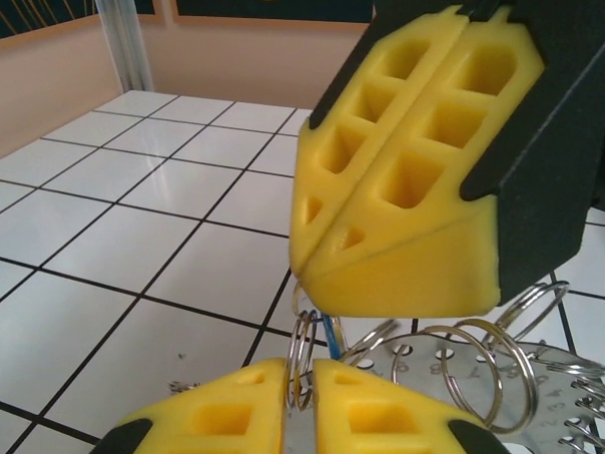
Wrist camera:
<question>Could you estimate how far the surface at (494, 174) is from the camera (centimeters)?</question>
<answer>6.3cm.</answer>
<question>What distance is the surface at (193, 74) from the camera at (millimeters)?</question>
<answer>678mm.</answer>
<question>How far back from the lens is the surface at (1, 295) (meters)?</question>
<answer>0.297m.</answer>
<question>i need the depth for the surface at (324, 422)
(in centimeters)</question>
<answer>6.4cm.</answer>
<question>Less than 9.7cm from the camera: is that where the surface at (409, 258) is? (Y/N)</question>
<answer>Y.</answer>
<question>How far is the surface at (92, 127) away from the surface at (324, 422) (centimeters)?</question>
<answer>58.8cm.</answer>
